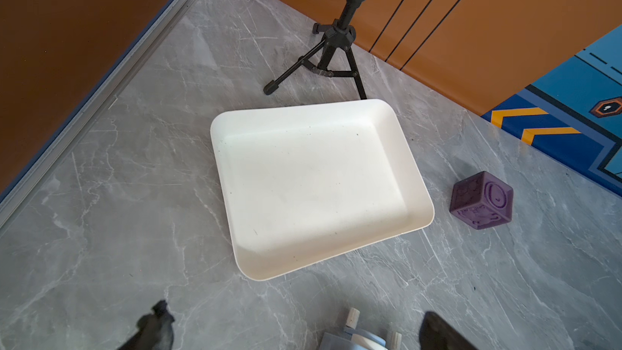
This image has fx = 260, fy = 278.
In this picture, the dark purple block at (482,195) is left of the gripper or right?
right
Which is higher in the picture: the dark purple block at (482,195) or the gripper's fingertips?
the dark purple block at (482,195)
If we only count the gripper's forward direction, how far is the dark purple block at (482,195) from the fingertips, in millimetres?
approx. 258 millimetres
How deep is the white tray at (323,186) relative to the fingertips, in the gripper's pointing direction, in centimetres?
approx. 25.4 centimetres
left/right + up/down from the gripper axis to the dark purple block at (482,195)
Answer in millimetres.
265 millimetres to the right, 95 millimetres down
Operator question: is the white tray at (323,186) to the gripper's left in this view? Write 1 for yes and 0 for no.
0
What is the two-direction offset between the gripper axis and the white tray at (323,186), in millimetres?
33 millimetres to the right, 78 millimetres down
